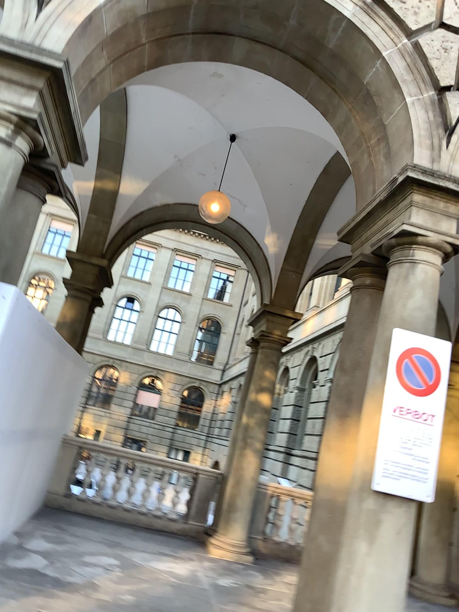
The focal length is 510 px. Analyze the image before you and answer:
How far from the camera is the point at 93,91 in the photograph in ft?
14.0

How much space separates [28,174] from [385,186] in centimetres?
266

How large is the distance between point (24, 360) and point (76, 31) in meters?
2.54

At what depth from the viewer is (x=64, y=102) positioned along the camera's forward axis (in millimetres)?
3648

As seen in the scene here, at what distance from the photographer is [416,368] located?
325 cm

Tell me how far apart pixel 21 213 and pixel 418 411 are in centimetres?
311

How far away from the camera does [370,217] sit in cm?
409

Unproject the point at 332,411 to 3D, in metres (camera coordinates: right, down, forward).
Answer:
(0.80, 0.86, 3.94)

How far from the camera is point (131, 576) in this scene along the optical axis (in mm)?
4734

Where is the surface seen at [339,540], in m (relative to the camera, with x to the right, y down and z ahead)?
(0.68, 1.48, 3.13)

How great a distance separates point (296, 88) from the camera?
192 inches

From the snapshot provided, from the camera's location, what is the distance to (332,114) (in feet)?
15.7

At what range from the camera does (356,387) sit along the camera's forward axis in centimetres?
373

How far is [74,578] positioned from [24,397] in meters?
1.60

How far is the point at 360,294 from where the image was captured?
397 centimetres

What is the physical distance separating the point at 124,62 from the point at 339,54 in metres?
1.80

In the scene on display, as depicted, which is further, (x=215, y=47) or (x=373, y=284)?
(x=215, y=47)

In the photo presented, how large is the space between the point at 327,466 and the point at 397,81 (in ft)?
9.61

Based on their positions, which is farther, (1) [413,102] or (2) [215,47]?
(2) [215,47]

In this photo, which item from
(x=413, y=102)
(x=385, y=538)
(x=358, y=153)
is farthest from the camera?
(x=358, y=153)

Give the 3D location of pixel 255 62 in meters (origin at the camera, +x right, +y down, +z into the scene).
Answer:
(0.25, -2.23, 4.77)

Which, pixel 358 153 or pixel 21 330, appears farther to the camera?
pixel 358 153

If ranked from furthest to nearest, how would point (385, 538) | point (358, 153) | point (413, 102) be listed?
point (358, 153) > point (413, 102) > point (385, 538)
